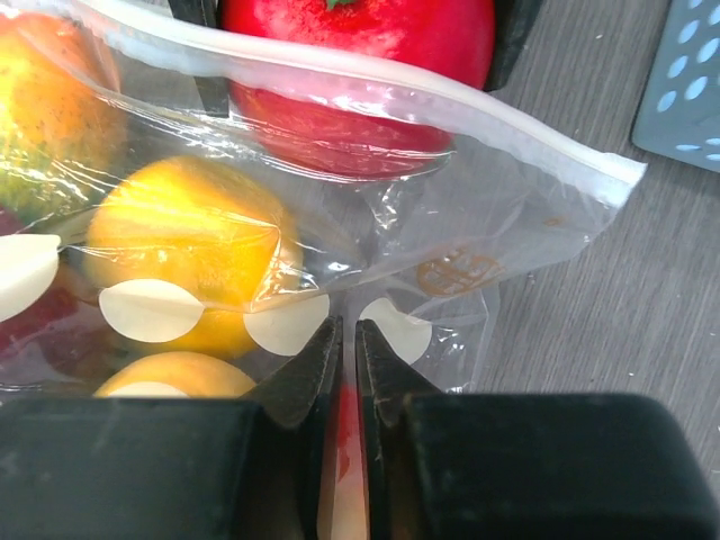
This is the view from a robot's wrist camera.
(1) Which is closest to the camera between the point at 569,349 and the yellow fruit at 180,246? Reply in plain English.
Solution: Of the point at 569,349 and the yellow fruit at 180,246, the lower depth value goes to the yellow fruit at 180,246.
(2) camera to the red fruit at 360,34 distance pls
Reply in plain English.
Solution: The photo places the red fruit at 360,34 at a depth of 10.3 centimetres.
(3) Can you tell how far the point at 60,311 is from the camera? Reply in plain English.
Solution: Along the camera's viewing axis, the point at 60,311 is 11.3 centimetres out.
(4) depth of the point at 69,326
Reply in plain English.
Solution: The point at 69,326 sits 11.5 centimetres from the camera.
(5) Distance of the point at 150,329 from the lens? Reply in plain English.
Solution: In this image, the depth of the point at 150,329 is roughly 12.1 centimetres.
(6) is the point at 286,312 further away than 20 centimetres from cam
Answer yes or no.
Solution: no
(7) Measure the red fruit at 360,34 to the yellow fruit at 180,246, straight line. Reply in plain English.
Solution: The actual distance between the red fruit at 360,34 and the yellow fruit at 180,246 is close to 7.2 centimetres.
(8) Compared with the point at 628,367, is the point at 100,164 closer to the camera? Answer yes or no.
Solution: yes
